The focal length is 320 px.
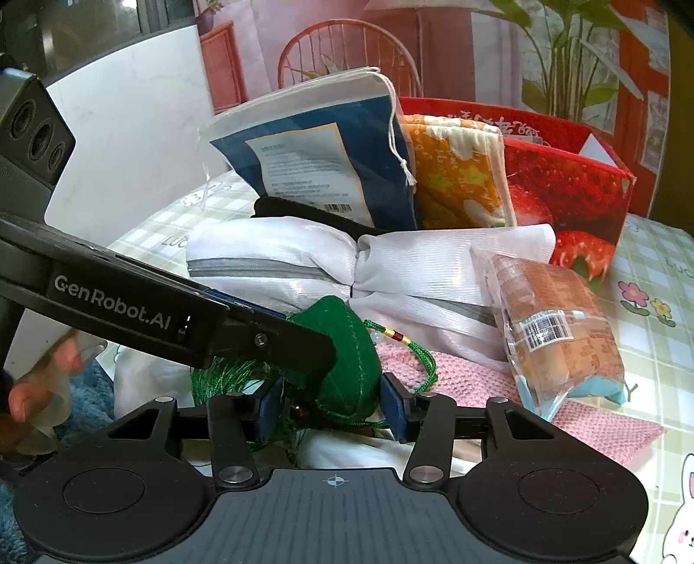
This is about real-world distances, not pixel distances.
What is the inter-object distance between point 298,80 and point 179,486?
0.92 meters

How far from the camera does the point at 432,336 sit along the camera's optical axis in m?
0.19

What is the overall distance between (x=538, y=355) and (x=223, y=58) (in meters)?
1.14

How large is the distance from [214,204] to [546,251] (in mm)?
514

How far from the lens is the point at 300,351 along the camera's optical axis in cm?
11.9

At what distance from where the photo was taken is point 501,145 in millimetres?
147

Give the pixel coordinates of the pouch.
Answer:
(347, 347)

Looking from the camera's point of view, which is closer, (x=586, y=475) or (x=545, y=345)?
(x=586, y=475)

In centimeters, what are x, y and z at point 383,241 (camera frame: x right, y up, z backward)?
(3.2, 4.0, -21.0)

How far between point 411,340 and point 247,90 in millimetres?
981

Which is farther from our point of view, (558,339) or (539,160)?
(539,160)

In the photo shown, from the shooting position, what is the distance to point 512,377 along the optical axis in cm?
16.8

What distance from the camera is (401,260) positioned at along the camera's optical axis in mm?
198

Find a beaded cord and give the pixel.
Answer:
[398, 338]

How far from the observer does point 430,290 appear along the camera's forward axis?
18.7cm

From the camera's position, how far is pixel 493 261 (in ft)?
0.57

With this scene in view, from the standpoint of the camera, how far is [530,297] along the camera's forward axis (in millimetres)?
155

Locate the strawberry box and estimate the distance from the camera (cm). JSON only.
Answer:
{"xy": [573, 191], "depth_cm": 18.5}

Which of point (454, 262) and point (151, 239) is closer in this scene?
point (454, 262)

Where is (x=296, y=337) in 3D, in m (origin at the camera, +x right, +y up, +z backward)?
(-0.014, -0.013, -0.118)
